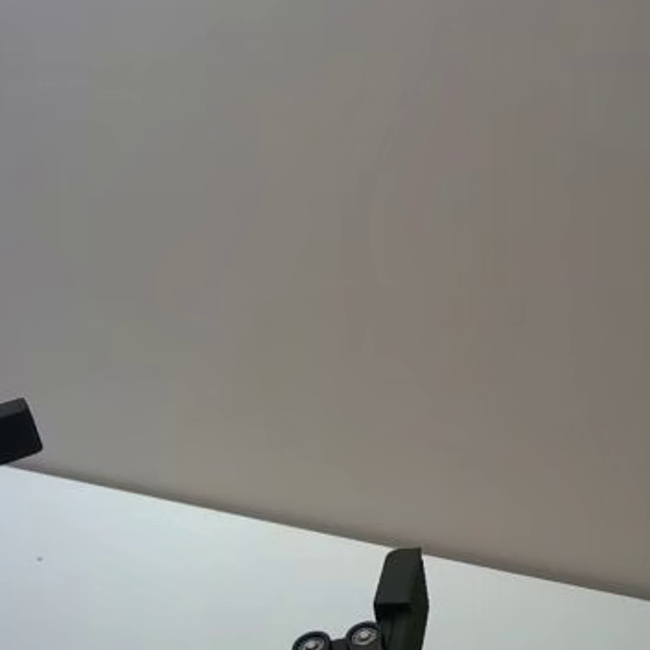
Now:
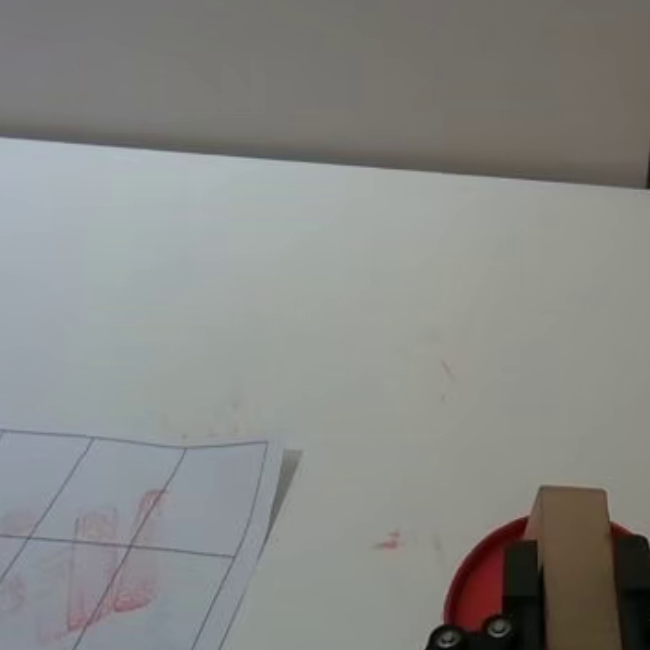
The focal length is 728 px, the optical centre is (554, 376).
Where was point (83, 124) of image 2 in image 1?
[373, 526]
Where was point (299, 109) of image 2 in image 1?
[539, 539]
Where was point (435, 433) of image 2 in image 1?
out of view
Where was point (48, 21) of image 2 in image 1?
[377, 463]
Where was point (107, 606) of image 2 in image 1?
out of view
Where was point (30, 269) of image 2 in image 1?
out of view
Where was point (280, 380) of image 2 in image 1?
out of view
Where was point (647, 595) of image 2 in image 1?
on the gripper
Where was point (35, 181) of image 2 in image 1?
[339, 573]
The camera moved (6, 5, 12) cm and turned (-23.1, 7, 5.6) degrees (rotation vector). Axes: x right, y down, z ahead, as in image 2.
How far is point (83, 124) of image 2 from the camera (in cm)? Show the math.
Same point in image 1: (373, 526)
Lens distortion: small
Without the rotation = (373, 526) rotated by (23.1, -7, -5.6) degrees = (277, 251)
Disparity in x = 277 - 83 = 194 px
Pixels from centre = 277 - 554 = -277 px
Depth = (focal length × move right - pixels from centre × move ahead) / disparity = (728 × 6 - (-277) × 12) / 194 = (4368 - (-3324)) / 194 = 7692 / 194 = 39.6 cm
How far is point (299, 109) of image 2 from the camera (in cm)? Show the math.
Same point in image 1: (539, 539)
Lens distortion: small
Without the rotation = (539, 539) rotated by (23.1, -7, -5.6) degrees = (450, 247)
Disparity in x = 450 - 299 = 151 px
Pixels from centre = 450 - 554 = -104 px
Depth = (focal length × move right - pixels from centre × move ahead) / disparity = (728 × 6 - (-104) × 12) / 151 = (4368 - (-1248)) / 151 = 5616 / 151 = 37.2 cm
